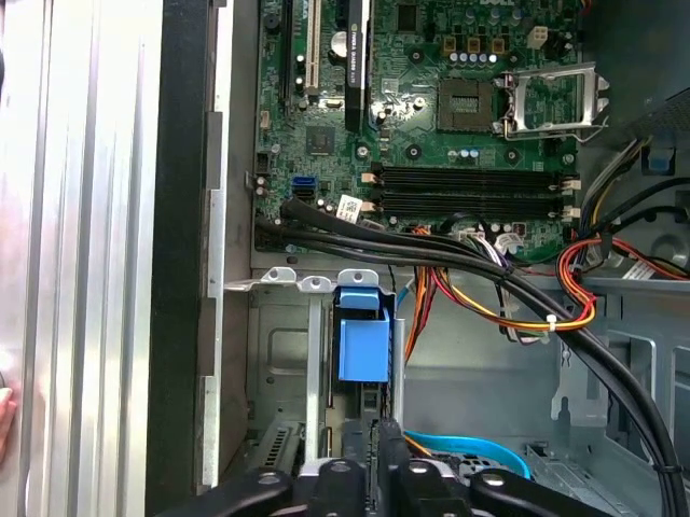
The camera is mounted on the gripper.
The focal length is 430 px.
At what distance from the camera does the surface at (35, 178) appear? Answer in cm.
34.5 centimeters
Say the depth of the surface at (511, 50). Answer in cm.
32.8 centimeters
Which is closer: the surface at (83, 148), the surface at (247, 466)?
the surface at (247, 466)
